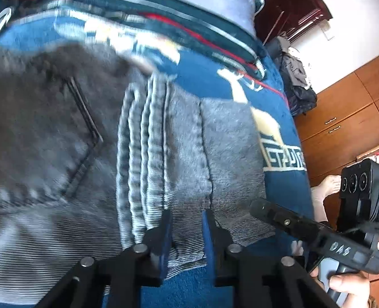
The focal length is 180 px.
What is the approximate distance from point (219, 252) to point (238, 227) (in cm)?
10.8

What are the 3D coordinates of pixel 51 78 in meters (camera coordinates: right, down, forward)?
(-0.101, -0.059, 0.090)

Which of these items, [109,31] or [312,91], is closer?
[109,31]

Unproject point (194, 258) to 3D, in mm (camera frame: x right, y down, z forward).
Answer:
(5, 88, 128)

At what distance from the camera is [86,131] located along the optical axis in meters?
0.118

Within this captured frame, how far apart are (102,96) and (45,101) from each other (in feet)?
0.186

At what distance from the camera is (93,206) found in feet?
0.354

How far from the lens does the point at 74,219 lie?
3.78 inches

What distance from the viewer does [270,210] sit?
0.462 feet

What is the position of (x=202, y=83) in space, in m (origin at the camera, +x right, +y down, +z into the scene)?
(0.022, -0.117, 0.271)

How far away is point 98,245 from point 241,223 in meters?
0.142

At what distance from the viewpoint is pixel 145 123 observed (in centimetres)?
15.2

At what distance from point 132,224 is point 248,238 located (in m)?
0.130

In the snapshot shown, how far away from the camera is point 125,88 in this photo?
0.158 metres

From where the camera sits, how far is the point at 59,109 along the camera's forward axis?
0.098 meters

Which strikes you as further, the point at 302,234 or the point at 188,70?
the point at 188,70

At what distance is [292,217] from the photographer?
12.6 cm

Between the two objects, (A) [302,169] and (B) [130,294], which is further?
(A) [302,169]

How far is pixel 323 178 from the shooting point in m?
1.131

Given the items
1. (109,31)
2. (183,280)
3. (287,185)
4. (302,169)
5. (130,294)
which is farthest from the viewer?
(302,169)

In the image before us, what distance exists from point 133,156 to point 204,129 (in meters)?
0.090

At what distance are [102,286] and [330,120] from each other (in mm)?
1675

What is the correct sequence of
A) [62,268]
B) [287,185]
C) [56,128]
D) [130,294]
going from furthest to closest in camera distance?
[287,185] → [56,128] → [62,268] → [130,294]
